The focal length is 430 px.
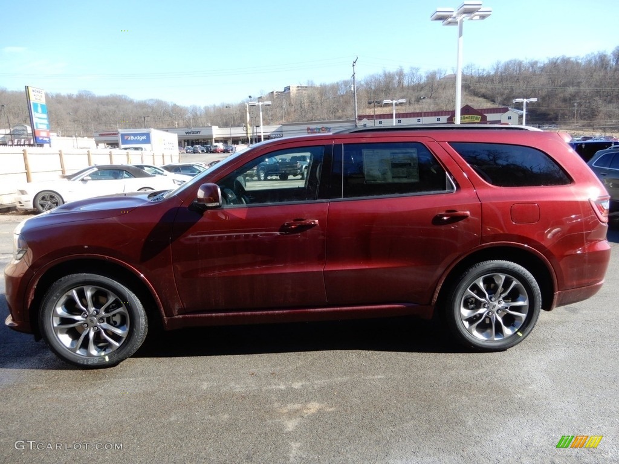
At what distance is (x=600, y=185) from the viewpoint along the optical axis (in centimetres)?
375

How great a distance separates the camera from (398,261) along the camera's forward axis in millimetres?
3502

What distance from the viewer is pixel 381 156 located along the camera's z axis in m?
3.61

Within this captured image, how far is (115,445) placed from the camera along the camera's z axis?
2611 millimetres

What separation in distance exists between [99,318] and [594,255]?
416 cm

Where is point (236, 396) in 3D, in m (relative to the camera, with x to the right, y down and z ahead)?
(-0.53, 1.18, 3.11)

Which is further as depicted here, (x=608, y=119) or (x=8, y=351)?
(x=608, y=119)

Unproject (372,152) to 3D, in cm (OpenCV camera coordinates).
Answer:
(53, -66, 360)

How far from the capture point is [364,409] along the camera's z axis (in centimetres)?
292

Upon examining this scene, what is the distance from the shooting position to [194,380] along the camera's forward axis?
10.9ft

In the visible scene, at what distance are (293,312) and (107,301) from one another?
1506 mm

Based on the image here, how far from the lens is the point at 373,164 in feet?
11.8

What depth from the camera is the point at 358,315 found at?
359 centimetres

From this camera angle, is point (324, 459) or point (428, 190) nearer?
point (324, 459)

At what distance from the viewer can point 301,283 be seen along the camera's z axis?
3455 mm

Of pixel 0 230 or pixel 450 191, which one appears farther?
pixel 0 230

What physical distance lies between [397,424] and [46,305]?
9.13 feet

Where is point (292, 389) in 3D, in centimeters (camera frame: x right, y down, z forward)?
(-12, 117, 318)

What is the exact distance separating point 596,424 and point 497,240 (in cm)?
143

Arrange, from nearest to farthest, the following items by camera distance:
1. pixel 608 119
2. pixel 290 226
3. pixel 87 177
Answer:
pixel 290 226
pixel 87 177
pixel 608 119

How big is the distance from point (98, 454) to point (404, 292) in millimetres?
2413

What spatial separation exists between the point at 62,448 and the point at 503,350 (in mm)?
3369

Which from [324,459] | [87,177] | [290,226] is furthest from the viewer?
[87,177]
